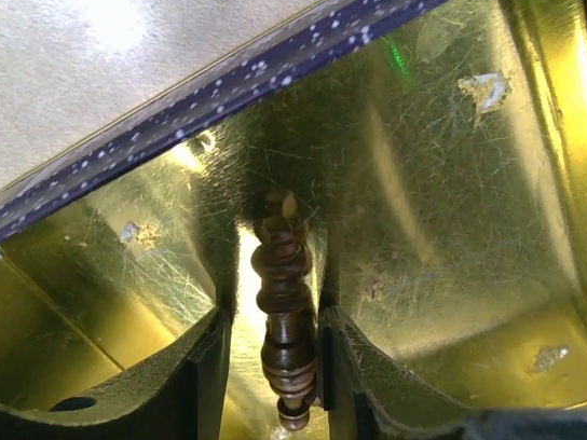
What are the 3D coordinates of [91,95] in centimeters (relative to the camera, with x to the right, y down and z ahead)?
(-5.2, -3.2, 12.1)

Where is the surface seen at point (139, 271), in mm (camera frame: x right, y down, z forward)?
(-48, 16, 144)

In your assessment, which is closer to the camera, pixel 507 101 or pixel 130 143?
pixel 130 143

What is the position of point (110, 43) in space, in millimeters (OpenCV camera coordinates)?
(-44, -43, 115)

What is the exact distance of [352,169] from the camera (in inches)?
4.98

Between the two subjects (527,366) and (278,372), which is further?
(527,366)

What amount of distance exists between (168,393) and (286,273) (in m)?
0.052

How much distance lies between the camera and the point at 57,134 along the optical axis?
12.6cm

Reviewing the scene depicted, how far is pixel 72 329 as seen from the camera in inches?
5.88

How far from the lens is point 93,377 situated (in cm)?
14.7

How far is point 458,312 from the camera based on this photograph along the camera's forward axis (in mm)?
151

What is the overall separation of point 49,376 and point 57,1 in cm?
10.0

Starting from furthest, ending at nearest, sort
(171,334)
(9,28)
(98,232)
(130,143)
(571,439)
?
(171,334), (98,232), (9,28), (130,143), (571,439)

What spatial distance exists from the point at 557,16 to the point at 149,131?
0.312 feet

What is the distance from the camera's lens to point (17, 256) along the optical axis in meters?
0.139

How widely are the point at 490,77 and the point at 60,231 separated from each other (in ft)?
0.407

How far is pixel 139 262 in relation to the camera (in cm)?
14.3

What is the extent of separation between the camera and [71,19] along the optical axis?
0.112 meters

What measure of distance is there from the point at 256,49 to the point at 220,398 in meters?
0.089

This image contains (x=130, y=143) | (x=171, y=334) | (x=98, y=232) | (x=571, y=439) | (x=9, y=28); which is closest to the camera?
(x=571, y=439)

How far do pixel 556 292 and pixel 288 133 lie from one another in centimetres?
10.0

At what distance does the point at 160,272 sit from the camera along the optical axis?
0.474 ft

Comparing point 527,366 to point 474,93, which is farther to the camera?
point 527,366
